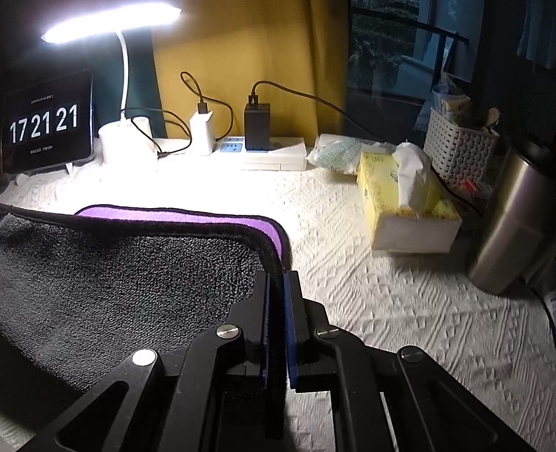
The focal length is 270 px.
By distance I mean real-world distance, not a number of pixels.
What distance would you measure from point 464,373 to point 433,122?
0.37 meters

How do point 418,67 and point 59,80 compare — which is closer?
point 59,80

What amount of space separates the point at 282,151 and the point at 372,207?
0.669ft

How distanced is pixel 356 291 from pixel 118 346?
210mm

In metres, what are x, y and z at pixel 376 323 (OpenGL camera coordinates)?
(0.089, -0.089, -0.225)

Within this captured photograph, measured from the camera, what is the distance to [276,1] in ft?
0.90

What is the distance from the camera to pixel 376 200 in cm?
24.9

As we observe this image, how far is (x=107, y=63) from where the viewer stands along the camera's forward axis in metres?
0.36

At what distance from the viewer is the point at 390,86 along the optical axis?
2079 mm

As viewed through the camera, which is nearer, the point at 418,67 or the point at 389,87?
the point at 418,67

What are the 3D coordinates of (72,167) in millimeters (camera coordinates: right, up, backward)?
(-385, 101, -394)

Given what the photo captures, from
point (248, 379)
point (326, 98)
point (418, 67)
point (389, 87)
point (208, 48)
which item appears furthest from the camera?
point (389, 87)

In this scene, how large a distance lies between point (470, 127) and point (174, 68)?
0.48 meters

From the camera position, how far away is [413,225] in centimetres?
23.6

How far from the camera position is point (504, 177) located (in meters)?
0.19

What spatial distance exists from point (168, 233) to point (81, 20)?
246mm

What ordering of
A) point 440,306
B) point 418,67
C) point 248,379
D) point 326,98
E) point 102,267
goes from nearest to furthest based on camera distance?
point 248,379 < point 102,267 < point 440,306 < point 326,98 < point 418,67

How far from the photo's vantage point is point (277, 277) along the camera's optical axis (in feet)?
0.43

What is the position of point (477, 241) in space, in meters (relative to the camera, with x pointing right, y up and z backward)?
(0.223, -0.022, -0.246)

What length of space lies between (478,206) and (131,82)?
2.019 feet

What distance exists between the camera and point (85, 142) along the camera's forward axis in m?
0.40

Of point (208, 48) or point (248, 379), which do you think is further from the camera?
point (208, 48)

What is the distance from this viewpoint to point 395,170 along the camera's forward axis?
28.2 centimetres
